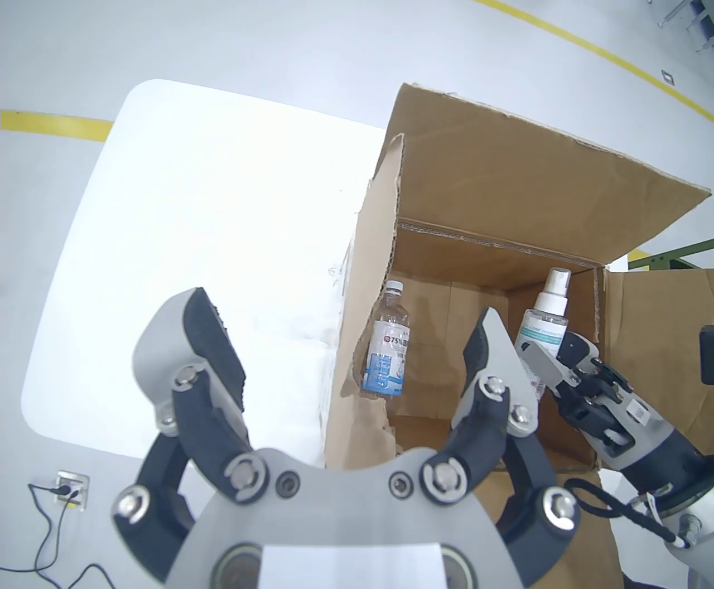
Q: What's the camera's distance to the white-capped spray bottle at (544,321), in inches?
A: 10.5
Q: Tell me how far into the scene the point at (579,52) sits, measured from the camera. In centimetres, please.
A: 150.7
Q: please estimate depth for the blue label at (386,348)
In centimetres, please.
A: 35.2
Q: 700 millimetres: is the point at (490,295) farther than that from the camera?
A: no
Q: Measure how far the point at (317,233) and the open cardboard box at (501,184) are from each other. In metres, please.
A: 0.275
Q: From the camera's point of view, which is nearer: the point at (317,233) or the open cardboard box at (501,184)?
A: open cardboard box at (501,184)
